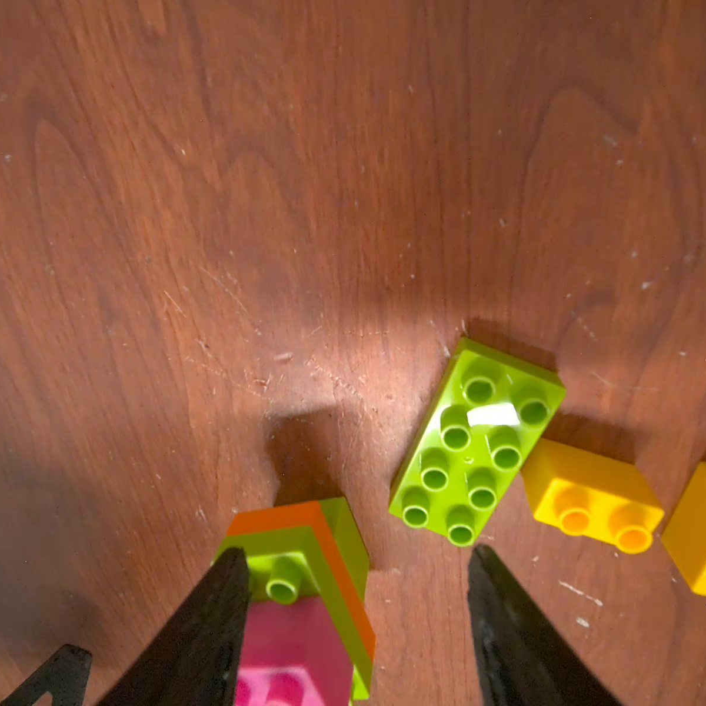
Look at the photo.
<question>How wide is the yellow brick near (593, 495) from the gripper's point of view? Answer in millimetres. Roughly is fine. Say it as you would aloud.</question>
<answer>twenty-five millimetres</answer>
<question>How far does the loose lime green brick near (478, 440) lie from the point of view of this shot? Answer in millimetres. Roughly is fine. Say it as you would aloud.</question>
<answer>one hundred nineteen millimetres</answer>
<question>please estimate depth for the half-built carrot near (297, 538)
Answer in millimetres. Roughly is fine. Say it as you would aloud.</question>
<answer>one hundred nineteen millimetres</answer>
